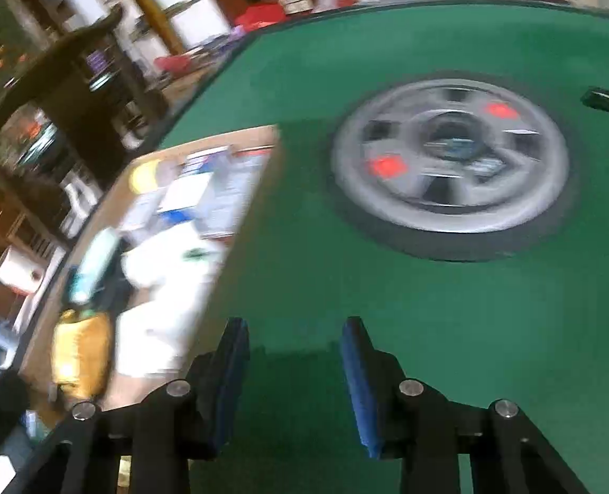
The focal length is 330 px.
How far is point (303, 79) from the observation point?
1.266 ft

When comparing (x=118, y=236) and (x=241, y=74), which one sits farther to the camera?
(x=241, y=74)

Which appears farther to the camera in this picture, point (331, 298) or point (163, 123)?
point (163, 123)

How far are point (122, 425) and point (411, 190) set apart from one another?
21.8 cm

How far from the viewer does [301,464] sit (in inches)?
5.82

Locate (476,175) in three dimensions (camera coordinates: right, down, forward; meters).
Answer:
(0.124, -0.051, 0.210)

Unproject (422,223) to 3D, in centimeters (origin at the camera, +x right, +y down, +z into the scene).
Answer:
(7.8, -1.5, 20.6)

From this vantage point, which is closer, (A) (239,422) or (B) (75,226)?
(A) (239,422)

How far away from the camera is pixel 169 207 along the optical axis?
255 millimetres

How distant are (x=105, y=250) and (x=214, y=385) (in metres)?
0.25

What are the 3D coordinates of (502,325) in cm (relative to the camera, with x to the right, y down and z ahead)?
(10.8, 4.3, 15.1)

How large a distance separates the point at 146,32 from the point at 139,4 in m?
0.30

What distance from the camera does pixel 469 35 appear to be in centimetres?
32.8

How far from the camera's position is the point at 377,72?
336 mm

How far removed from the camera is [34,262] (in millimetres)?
1870

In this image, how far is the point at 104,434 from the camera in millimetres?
58

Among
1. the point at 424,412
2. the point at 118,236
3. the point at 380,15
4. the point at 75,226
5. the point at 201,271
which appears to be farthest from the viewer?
the point at 75,226

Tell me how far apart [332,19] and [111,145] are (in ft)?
1.57

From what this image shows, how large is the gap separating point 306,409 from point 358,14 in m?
0.62

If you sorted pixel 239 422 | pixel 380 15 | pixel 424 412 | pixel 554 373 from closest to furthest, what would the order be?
1. pixel 424 412
2. pixel 554 373
3. pixel 239 422
4. pixel 380 15

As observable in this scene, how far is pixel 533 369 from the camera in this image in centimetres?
13.1

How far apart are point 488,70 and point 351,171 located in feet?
0.68

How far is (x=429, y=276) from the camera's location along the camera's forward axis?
18.4cm
